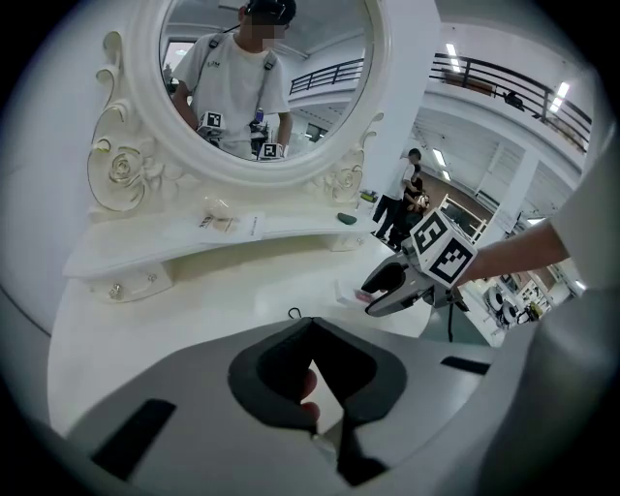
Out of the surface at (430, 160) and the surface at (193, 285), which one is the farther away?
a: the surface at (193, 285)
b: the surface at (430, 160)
b
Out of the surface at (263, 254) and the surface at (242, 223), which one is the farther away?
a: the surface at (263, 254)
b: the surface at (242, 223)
a
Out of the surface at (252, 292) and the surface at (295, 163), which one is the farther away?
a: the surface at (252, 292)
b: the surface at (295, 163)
b
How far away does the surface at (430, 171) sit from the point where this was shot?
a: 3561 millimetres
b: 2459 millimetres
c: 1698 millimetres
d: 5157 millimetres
a
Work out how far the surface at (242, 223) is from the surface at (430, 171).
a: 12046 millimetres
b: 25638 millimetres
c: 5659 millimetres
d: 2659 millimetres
c
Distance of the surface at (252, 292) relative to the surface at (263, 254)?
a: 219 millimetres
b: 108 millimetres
b
